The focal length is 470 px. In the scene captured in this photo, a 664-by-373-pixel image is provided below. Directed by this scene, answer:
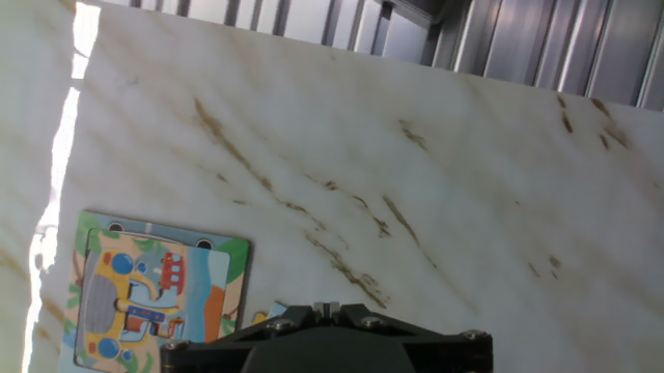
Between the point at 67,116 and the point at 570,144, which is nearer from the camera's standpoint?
the point at 570,144

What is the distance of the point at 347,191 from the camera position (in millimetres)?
375

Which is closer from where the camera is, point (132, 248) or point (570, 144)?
point (570, 144)

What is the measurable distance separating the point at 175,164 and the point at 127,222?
6.4cm

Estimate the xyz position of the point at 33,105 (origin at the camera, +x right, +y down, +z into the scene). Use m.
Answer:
(-0.251, -0.064, 0.392)

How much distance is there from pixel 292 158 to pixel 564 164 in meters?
0.211

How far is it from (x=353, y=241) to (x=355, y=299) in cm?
4.8

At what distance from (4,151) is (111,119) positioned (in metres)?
0.100

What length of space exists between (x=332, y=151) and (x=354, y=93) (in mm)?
49

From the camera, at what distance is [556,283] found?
14.45 inches

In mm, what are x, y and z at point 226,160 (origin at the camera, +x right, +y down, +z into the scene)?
(-88, -18, 382)

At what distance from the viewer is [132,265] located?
390 mm

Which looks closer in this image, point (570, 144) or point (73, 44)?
point (570, 144)

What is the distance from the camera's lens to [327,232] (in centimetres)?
37.9

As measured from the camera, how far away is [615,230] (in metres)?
0.359

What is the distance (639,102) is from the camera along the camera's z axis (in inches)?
13.88

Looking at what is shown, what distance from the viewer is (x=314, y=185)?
37.7 cm

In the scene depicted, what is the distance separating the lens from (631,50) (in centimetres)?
35.0

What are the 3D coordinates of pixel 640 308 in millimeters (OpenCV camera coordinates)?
(236, 98, 363)

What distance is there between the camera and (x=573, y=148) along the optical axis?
35.7 centimetres
